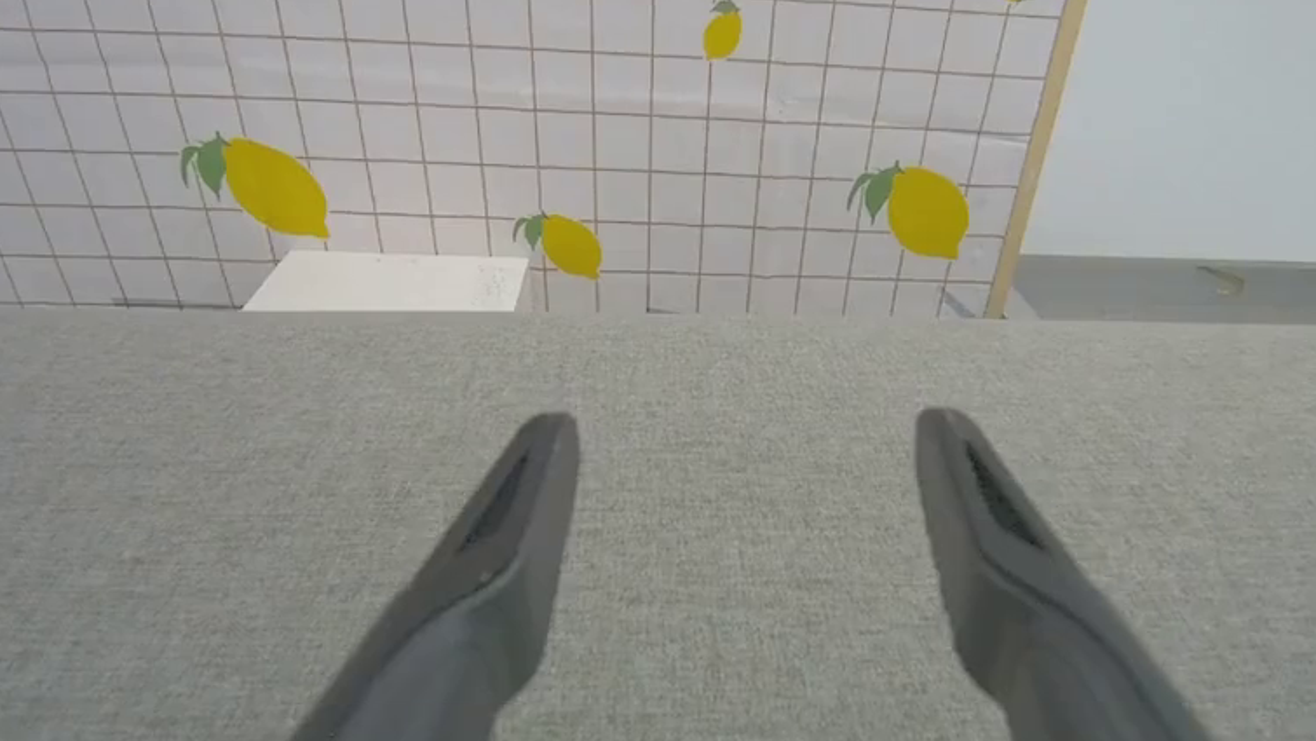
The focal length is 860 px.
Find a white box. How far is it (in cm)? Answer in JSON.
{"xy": [394, 285], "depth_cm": 76.8}
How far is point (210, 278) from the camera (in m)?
0.817
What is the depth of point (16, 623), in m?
0.175
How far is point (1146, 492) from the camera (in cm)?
23.0
